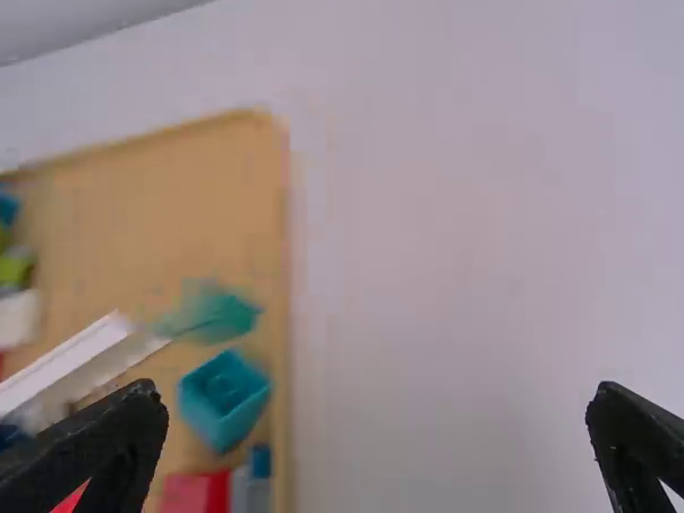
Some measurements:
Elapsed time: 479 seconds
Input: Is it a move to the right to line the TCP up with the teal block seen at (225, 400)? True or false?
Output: False.
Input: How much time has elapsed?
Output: 479 seconds have elapsed.
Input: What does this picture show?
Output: It shows a robot gripper's view of a pale surface and a tan tray holding a mix of colorful small items.
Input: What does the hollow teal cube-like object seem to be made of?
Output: It seems to be made of plastic.
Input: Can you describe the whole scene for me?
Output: A blurry view looks down on a pale, mostly empty surface with a tan tray or board on the left. Several colorful objects, including teal, red, white and green ones, sit on the tan area. Dark gripper fingers poke in at the lower left and lower right.
